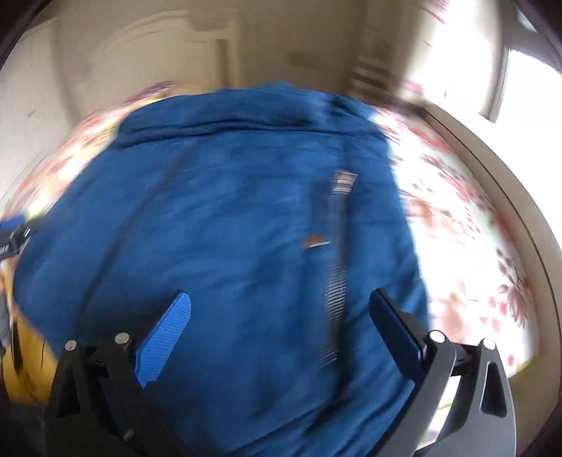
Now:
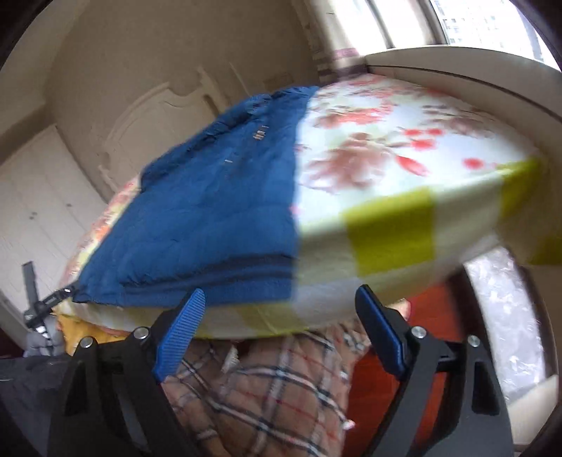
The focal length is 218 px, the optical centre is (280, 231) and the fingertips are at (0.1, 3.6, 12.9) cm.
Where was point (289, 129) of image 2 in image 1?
[389, 202]
